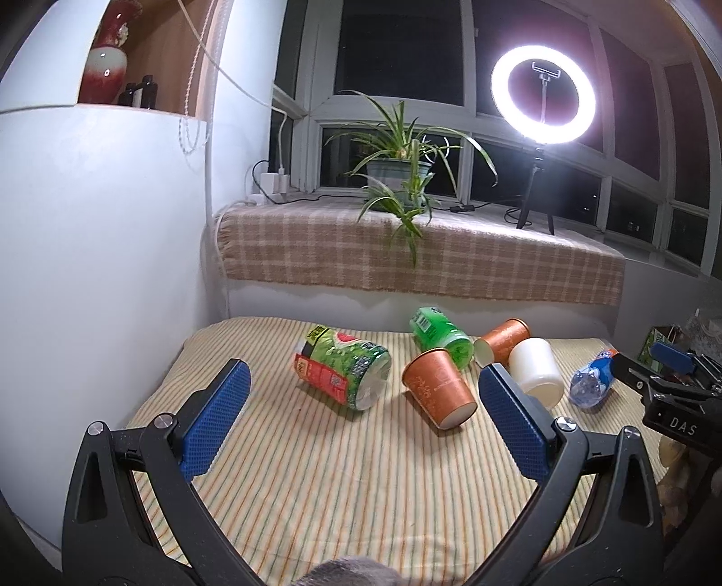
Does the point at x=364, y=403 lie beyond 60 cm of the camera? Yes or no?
No.
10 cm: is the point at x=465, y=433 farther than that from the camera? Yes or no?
Yes.
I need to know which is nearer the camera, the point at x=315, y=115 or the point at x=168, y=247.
The point at x=168, y=247.
